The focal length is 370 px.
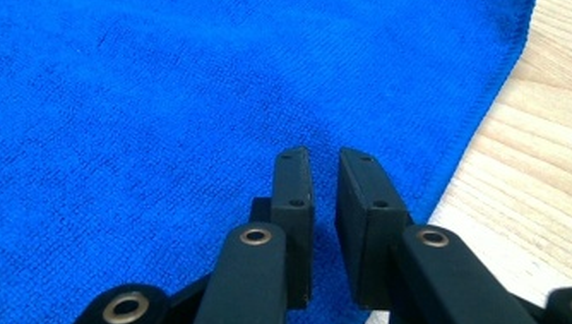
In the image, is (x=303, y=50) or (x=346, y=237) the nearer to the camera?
(x=346, y=237)

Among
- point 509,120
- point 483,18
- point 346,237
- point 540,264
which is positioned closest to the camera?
point 346,237

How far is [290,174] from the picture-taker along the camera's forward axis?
0.088 metres

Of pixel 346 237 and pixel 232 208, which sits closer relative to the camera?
pixel 346 237

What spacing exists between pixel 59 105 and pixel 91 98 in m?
0.013

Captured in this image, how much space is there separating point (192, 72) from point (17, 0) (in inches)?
4.01

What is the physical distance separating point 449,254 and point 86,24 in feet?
0.585

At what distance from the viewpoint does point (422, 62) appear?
158mm

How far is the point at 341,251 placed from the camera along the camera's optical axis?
0.100m

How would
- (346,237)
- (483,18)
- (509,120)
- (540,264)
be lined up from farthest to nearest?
(483,18)
(509,120)
(540,264)
(346,237)

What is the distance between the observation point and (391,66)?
0.157 metres

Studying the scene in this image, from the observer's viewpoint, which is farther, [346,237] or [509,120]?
[509,120]

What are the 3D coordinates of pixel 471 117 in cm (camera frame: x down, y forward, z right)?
(-1.7, 14.3, 7.2)

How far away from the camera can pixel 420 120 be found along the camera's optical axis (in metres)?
0.143

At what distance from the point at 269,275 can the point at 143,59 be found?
0.431 ft

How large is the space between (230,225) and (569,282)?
107 mm

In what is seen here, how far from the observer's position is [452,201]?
127 millimetres

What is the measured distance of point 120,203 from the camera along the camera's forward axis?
0.126 m

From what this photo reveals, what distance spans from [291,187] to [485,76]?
0.383ft

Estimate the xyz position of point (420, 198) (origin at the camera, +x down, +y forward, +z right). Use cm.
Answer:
(1.2, 12.4, 4.5)

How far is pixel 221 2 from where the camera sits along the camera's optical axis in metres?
0.178

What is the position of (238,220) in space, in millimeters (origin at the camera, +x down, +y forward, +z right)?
(18, 114, -14)

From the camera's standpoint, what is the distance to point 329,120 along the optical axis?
14.1 centimetres
